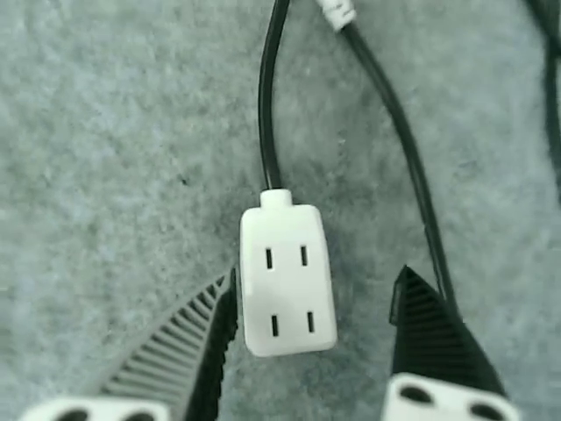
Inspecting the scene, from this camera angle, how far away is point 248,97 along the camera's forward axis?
0.490ft

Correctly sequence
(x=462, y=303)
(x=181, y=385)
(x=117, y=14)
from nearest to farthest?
(x=181, y=385) < (x=117, y=14) < (x=462, y=303)

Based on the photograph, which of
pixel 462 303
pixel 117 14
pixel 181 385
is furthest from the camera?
pixel 462 303

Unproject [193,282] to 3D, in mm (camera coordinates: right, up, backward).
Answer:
(-30, -29, -154)

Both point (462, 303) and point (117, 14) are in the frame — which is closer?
point (117, 14)

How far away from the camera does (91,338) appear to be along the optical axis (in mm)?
154

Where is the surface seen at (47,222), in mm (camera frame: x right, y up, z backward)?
(-82, -6, -146)

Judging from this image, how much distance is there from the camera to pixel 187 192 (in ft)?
0.49

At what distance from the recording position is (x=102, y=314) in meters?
0.15

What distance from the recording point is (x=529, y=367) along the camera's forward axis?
0.575 ft

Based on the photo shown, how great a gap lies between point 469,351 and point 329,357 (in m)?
0.09

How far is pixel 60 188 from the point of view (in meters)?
0.14

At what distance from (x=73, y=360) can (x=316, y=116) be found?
0.13 m

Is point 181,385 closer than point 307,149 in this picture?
Yes

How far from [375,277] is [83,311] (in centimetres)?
11.6

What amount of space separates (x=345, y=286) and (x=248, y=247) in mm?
58

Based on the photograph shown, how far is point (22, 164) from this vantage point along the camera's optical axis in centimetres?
14.3

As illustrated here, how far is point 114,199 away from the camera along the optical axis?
148 mm

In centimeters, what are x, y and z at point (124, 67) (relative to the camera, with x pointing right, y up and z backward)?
(-5.3, 5.0, -14.3)

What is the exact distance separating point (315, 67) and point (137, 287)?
10.8 centimetres

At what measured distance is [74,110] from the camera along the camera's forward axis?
0.468 feet

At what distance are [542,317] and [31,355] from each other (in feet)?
0.69
